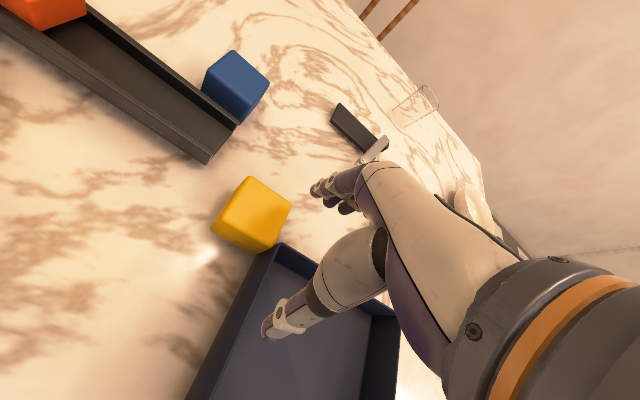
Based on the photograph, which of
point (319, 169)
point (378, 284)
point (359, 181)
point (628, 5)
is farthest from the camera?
point (628, 5)

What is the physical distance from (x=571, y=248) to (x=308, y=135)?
4.758m

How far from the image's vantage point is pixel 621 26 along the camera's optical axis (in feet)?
5.378

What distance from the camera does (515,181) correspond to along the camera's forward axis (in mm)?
2818

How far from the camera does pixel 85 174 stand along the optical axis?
0.209 m

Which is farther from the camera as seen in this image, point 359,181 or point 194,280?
point 194,280

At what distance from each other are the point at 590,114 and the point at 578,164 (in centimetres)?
60.5

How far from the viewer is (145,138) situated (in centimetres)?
24.8

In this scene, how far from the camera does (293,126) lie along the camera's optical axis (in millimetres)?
385

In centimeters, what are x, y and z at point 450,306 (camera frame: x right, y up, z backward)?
(3.6, -2.9, -6.5)

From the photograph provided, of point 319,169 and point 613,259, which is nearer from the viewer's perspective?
point 319,169

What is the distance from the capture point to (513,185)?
286.8 cm

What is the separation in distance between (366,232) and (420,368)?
0.399 m

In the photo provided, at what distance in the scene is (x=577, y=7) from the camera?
5.352 ft

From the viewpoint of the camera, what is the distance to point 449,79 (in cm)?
219.6

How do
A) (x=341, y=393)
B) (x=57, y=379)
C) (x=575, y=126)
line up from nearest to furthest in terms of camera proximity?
(x=57, y=379) → (x=341, y=393) → (x=575, y=126)

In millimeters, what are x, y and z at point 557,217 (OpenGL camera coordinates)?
(3048, -225, -3043)

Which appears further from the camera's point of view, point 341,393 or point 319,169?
point 319,169

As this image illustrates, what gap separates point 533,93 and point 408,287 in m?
2.901

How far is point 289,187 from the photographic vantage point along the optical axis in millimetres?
339

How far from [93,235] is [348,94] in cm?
48.5

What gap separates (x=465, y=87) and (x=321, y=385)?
2679 millimetres

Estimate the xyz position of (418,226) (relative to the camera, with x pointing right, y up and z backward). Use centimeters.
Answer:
(3.5, -0.9, -8.4)
